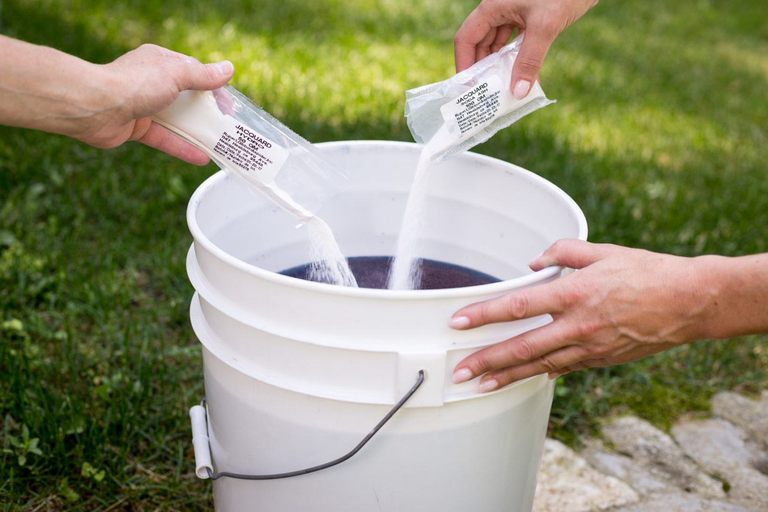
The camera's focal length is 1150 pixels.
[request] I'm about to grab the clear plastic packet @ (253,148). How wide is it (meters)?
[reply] Around 0.054 meters across.
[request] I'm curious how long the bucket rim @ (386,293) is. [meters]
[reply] It's 0.274 meters long.
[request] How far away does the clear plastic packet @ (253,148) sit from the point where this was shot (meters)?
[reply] I'd estimate 0.895 meters.
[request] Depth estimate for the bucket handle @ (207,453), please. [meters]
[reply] The bucket handle @ (207,453) sits about 0.935 meters away.
